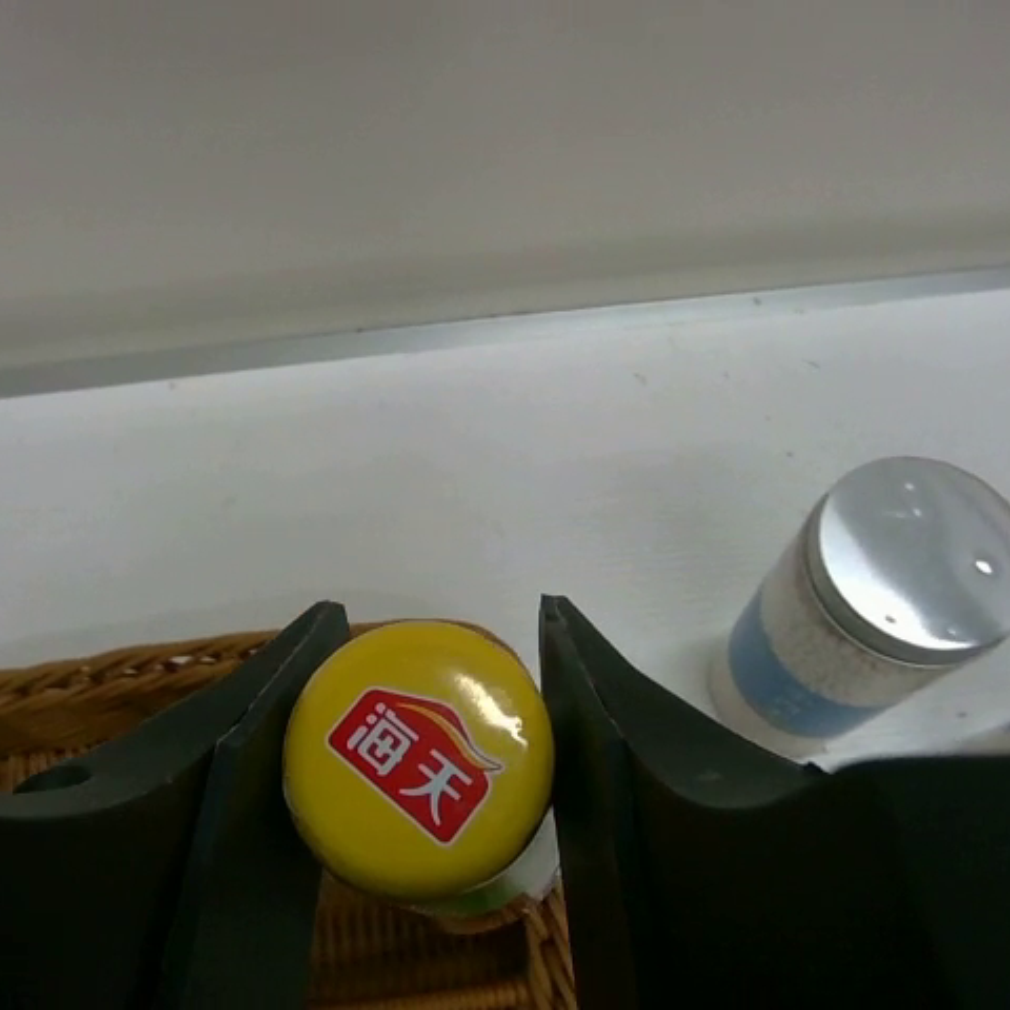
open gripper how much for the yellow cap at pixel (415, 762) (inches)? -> 1.2 in wide.
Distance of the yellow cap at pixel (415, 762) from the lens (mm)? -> It's roughly 93 mm from the lens.
